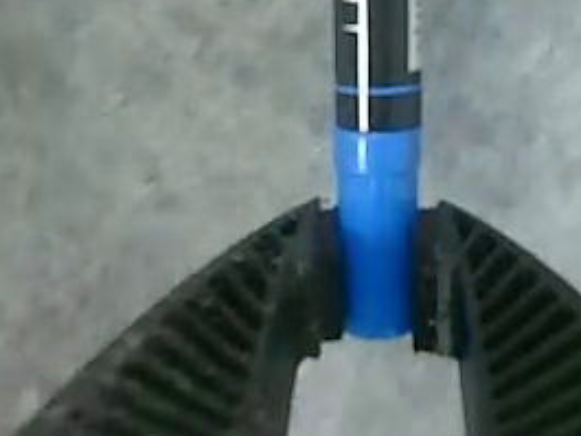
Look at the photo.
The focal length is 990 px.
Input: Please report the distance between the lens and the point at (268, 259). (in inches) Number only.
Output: 4.9
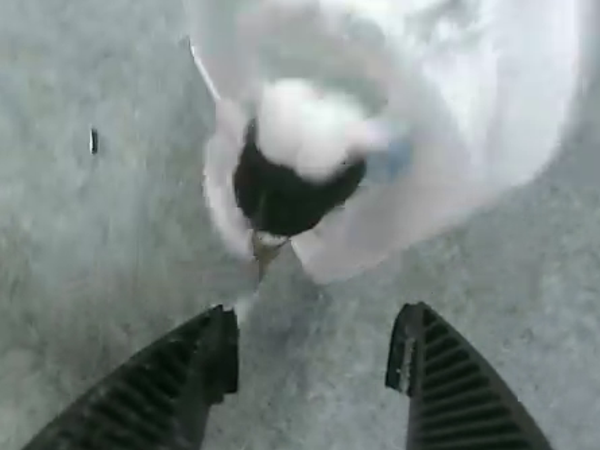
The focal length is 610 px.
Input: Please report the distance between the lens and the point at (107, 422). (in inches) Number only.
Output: 3.8
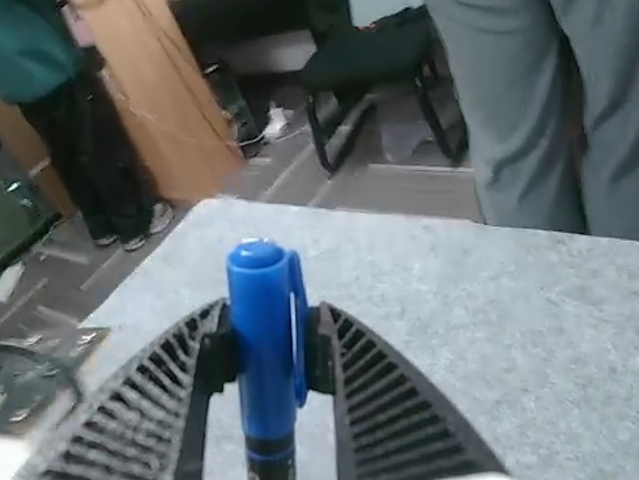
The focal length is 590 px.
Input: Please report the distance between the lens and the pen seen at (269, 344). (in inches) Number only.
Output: 5.0
